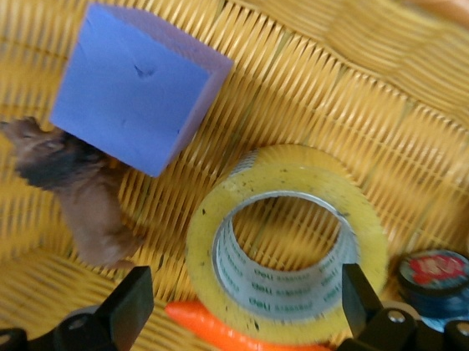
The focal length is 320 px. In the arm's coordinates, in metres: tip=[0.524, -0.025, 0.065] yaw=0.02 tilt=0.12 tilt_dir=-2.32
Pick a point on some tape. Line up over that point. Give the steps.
Tape: pixel (286, 246)
Where the gripper would land: (259, 224)
Offset right in the image ≈ 0.018 m
Offset up in the image ≈ -0.015 m
Image right, in the arm's axes = (cos(yaw), sin(yaw)) = (cos(0.02), sin(0.02)) = (1.000, 0.020)
Image up, in the arm's axes = (-sin(yaw), cos(yaw)) = (-0.020, 1.000)
Move = offset right · image right + offset up · image up = 0.018 · (1.000, 0.020) + (-0.015) · (-0.020, 1.000) = (0.018, -0.015) m
New position = tip + move = (0.524, -0.025) + (0.018, -0.015) = (0.542, -0.040) m
Distance to move = √(0.018² + (-0.015)²) = 0.023 m
Lined up already (within 0.02 m)? 0.023 ≥ 0.02, so no
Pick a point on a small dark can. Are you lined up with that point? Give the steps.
Small dark can: pixel (439, 280)
Where the gripper would land: (259, 224)
Offset right in the image ≈ 0.109 m
Offset up in the image ≈ -0.023 m
Image right, in the arm's axes = (cos(yaw), sin(yaw)) = (cos(0.02), sin(0.02)) = (1.000, 0.020)
Image up, in the arm's axes = (-sin(yaw), cos(yaw)) = (-0.020, 1.000)
Move = offset right · image right + offset up · image up = 0.109 · (1.000, 0.020) + (-0.023) · (-0.020, 1.000) = (0.109, -0.021) m
New position = tip + move = (0.524, -0.025) + (0.109, -0.021) = (0.633, -0.046) m
Distance to move = √(0.109² + (-0.021)²) = 0.111 m
Lined up (within 0.02 m)? 0.111 ≥ 0.02, so no
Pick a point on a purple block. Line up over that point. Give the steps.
Purple block: pixel (138, 88)
Where the gripper would land: (259, 224)
Offset right in the image ≈ -0.045 m
Offset up in the image ≈ 0.091 m
Image right, in the arm's axes = (cos(yaw), sin(yaw)) = (cos(0.02), sin(0.02)) = (1.000, 0.020)
Image up, in the arm's axes = (-sin(yaw), cos(yaw)) = (-0.020, 1.000)
Move = offset right · image right + offset up · image up = -0.045 · (1.000, 0.020) + 0.091 · (-0.020, 1.000) = (-0.047, 0.090) m
New position = tip + move = (0.524, -0.025) + (-0.047, 0.090) = (0.477, 0.065) m
Distance to move = √((-0.047)² + 0.090²) = 0.102 m
Lined up already (within 0.02 m)? 0.102 ≥ 0.02, so no
